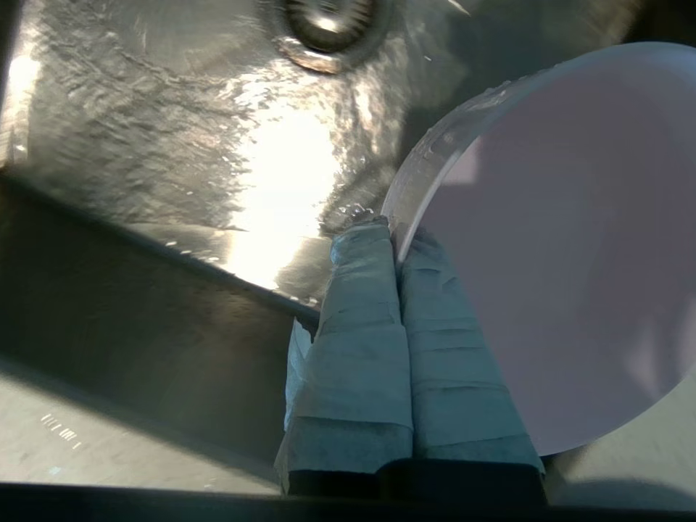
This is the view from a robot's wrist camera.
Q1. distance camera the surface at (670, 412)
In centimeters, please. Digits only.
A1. 25.3

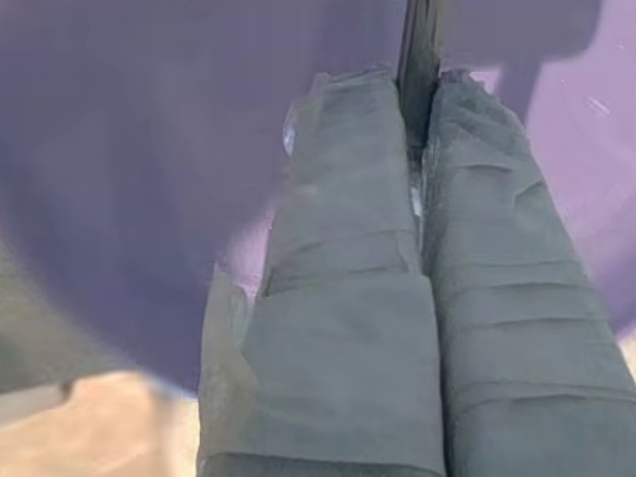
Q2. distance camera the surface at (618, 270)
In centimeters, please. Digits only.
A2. 22.1

